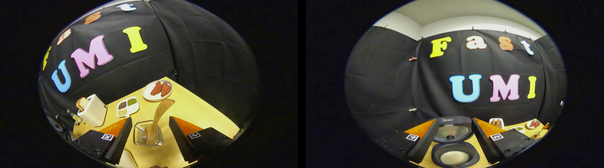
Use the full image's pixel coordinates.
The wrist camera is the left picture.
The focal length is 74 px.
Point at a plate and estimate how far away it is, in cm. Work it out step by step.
Location: (149, 94)
Edges: (143, 96), (172, 85)
Size in the image = √((172 − 143)² + (96 − 85)²) = 31 px
True size ≈ 19.5 cm
Distance from the camera = focal length × true size / size in the image = 74 × 19.5 / 31 = 46.5 cm
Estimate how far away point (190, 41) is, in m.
0.47
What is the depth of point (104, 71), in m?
0.52
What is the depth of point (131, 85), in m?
0.66
